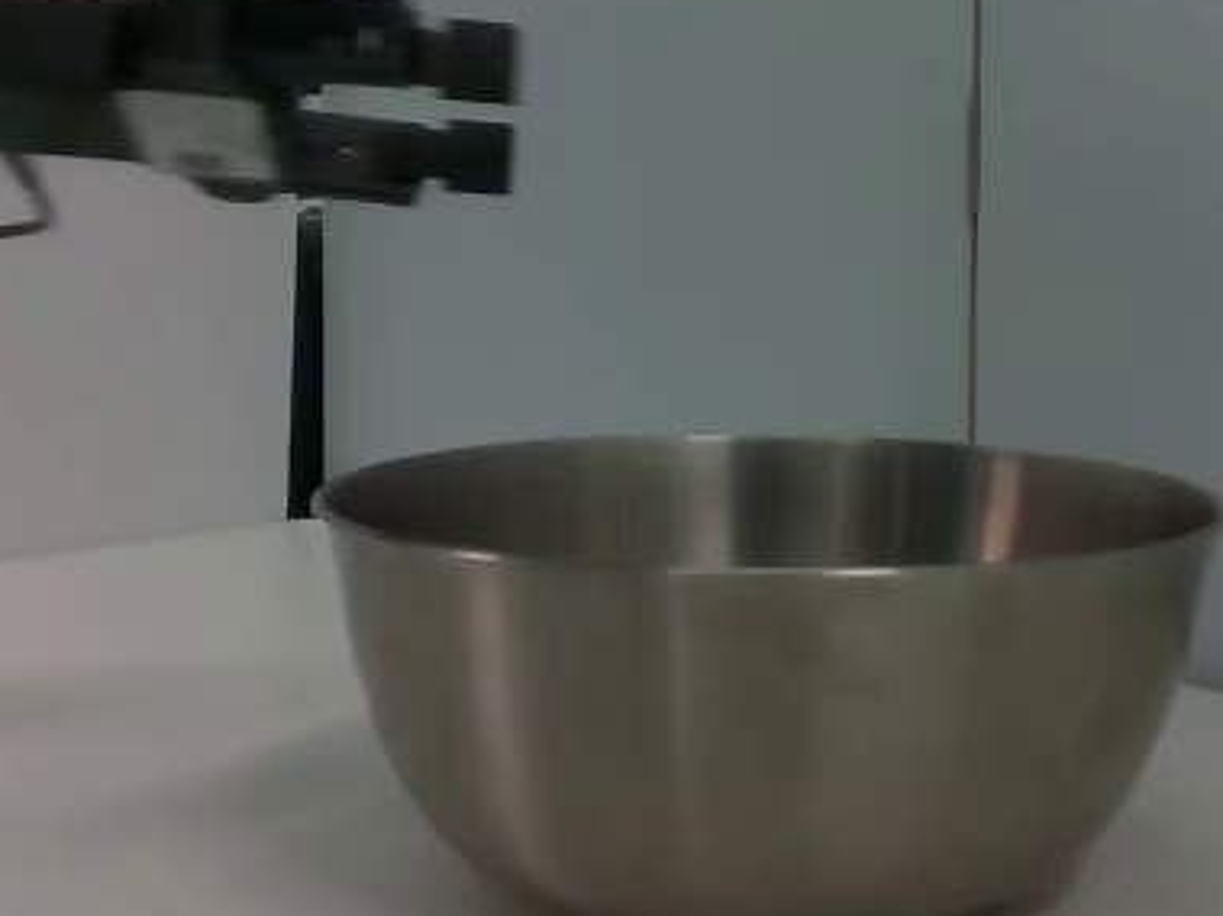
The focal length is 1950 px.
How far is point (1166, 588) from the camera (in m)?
0.446
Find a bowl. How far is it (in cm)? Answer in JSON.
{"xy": [763, 678], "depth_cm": 40.1}
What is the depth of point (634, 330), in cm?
85.1
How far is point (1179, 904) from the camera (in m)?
0.475
